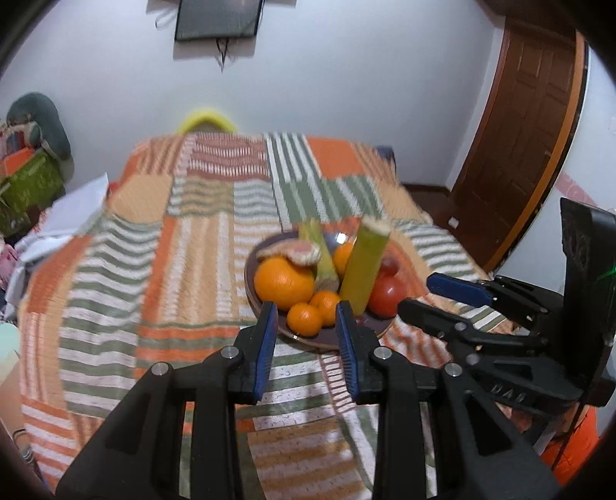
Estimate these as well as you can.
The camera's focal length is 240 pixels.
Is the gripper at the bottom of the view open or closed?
It is open

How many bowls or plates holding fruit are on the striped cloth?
Just one

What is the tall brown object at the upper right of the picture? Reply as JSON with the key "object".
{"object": "door"}

Which of these is closer to the viewer: the red apple at pixel (387, 295) or point (497, 215)?
The red apple at pixel (387, 295).

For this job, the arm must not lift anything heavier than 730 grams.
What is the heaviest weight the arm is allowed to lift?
The arm may lift at most 730 grams.

